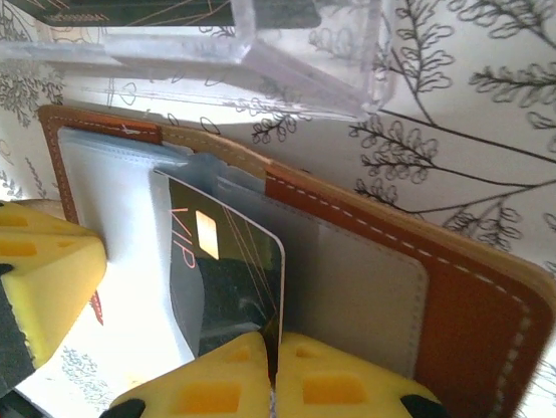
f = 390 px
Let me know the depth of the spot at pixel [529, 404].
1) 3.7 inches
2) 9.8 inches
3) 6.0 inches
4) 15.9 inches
1) 3.7 inches
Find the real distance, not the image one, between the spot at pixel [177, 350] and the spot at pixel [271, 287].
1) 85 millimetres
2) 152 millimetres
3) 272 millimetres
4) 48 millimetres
1) 85 millimetres
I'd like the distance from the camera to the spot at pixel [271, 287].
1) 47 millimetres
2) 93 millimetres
2) 93 millimetres
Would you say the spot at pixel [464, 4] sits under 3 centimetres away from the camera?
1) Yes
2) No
2) No
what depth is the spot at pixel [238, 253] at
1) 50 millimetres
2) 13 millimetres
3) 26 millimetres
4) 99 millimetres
4) 99 millimetres
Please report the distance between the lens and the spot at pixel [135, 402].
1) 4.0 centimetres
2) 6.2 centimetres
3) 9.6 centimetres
2) 6.2 centimetres
